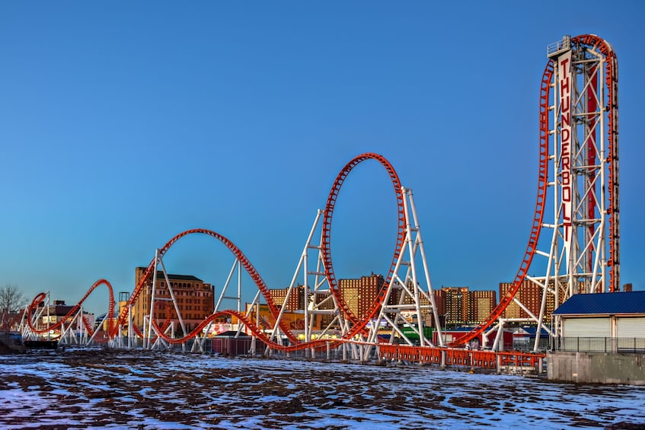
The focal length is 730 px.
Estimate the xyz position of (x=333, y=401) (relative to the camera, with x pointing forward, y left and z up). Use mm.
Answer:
(21969, -344, -5621)

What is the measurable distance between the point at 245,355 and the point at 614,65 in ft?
110

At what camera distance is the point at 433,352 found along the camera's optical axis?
4056 cm

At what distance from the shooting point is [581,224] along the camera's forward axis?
4144 cm

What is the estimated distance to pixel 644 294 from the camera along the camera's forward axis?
107ft

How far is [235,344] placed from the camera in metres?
59.5

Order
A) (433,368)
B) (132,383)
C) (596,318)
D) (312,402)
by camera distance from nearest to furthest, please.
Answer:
(312,402), (132,383), (596,318), (433,368)

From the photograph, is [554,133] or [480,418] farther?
[554,133]

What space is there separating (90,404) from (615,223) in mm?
30367

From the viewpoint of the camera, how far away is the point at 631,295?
32.9m

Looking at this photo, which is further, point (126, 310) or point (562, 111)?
point (126, 310)

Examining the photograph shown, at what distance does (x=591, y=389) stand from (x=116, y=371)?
69.8ft

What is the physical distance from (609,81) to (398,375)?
21618 mm

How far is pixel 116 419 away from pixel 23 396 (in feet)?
22.4

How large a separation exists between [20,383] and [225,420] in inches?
532

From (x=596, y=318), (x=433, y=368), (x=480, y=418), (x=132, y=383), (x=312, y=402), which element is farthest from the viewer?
(x=433, y=368)

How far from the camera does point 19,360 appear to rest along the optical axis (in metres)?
46.6

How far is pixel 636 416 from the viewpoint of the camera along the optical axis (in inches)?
739

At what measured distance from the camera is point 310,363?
1732 inches

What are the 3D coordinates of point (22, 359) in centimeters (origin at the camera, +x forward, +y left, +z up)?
(4778, 1966, -948)

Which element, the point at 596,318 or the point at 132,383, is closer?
the point at 132,383

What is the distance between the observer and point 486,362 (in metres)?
37.8

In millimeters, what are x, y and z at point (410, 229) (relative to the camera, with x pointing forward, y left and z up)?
(45625, -5479, -905)
